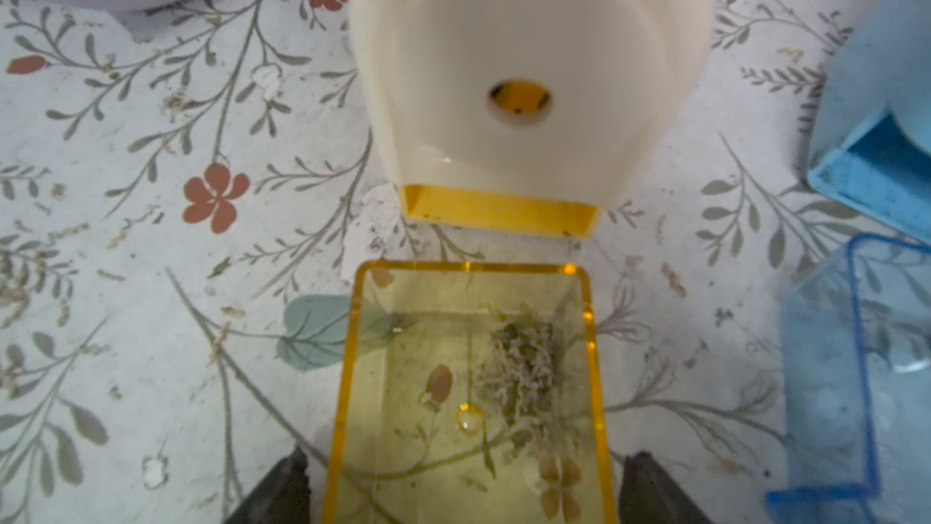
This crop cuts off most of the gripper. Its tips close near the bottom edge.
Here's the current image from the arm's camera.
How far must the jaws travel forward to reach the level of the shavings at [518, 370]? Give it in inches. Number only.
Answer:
0.8
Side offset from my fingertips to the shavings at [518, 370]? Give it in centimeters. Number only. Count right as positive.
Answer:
1.1
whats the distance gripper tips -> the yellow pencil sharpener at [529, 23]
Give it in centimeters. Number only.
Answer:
8.3
